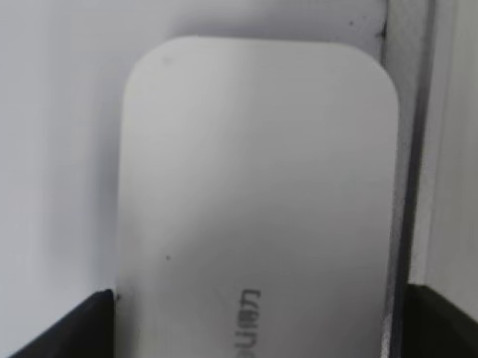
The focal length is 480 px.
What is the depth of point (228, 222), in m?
0.108
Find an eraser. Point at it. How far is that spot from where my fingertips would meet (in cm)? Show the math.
Where the fingertips would meet: pixel (258, 321), depth ≈ 12.1 cm
Eraser: pixel (256, 248), depth ≈ 10.8 cm
Ahead = object depth - fingertip depth = 10.8 - 12.1 = -1.3 cm
Right of the fingertips ≈ 0.0 cm
Down from the fingertips ≈ -1.9 cm
Total distance = √(ahead² + right² + down²) = √((-1.3)² + 0.0² + (-1.9)²) = 2.3 cm
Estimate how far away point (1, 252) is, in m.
0.150
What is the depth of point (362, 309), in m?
0.110
